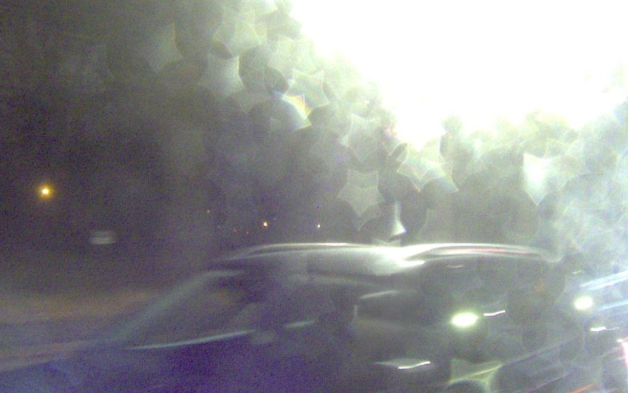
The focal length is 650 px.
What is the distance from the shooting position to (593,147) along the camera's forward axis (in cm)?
2073

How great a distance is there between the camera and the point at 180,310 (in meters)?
3.13

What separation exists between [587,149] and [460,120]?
3.88 m

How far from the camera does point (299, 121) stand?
27.9m

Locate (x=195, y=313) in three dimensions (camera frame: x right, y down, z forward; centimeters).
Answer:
(-60, 57, 324)

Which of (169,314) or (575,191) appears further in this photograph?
(575,191)

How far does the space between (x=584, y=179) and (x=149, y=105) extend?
50.1 feet

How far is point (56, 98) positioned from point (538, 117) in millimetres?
10865

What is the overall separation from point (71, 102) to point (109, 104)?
97cm

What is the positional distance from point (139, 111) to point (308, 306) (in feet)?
24.5

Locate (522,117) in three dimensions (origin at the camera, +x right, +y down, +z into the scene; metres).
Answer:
(4.81, -1.73, 15.56)

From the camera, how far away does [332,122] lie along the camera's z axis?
102 feet

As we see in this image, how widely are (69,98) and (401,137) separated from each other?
2660 centimetres

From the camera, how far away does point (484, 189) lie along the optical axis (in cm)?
3178

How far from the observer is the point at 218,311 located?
10.7ft

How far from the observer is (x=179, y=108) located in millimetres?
9483

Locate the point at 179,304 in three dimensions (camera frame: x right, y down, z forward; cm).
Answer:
(-69, 53, 329)

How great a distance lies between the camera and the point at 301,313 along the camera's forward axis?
382cm

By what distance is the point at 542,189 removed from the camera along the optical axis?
21852 millimetres
